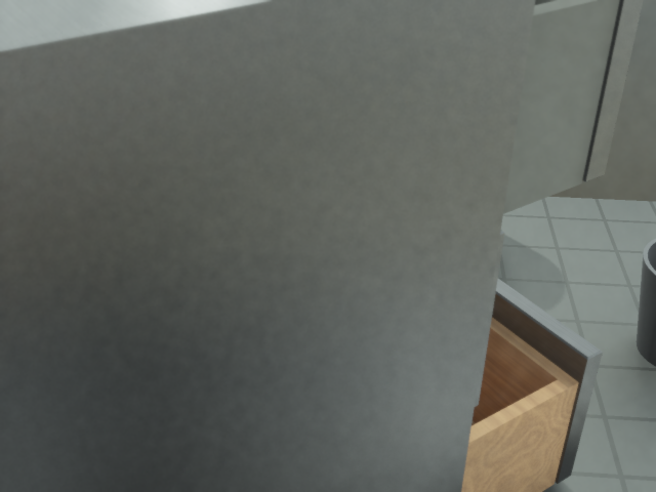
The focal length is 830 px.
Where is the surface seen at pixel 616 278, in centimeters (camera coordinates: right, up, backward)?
(24.0, -2.7, -68.8)

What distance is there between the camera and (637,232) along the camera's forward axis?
0.75 meters

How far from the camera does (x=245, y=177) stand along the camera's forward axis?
0.800 ft

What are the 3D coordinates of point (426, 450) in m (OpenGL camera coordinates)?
(0.045, -0.093, -0.377)

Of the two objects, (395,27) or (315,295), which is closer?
(395,27)

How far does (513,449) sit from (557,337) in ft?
0.22

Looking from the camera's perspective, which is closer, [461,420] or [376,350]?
[376,350]

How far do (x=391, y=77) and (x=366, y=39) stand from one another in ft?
0.06

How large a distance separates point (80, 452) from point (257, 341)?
66 millimetres

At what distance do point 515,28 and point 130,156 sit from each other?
0.14m

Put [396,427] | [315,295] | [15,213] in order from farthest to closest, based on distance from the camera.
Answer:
[396,427], [315,295], [15,213]

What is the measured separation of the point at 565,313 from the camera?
0.65 metres

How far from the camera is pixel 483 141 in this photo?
0.30 m

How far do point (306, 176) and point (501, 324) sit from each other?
0.27 m

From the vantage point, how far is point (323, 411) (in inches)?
12.56

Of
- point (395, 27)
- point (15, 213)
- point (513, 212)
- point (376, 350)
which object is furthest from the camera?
point (513, 212)

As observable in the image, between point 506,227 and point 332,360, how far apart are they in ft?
1.57

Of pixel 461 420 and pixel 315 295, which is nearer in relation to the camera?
pixel 315 295

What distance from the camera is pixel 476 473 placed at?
436 mm

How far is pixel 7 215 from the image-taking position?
0.21 metres

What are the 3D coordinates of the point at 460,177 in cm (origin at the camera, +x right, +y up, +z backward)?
(4.8, 2.5, -30.0)

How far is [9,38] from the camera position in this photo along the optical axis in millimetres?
196

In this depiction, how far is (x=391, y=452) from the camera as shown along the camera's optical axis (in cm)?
36.1
